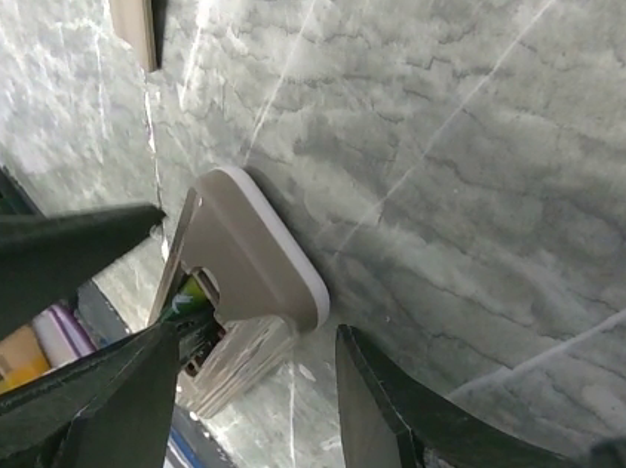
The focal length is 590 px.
> What depth does the camera see point (312, 37) at?
Around 11.5 cm
> Point (473, 24) and point (267, 187): distance?
Around 7.5 cm
> Which is closest to the camera between point (193, 397) and point (201, 259)?
Point (201, 259)
> Checking: how far is point (267, 187) from my camera right now?
Around 15.1 cm
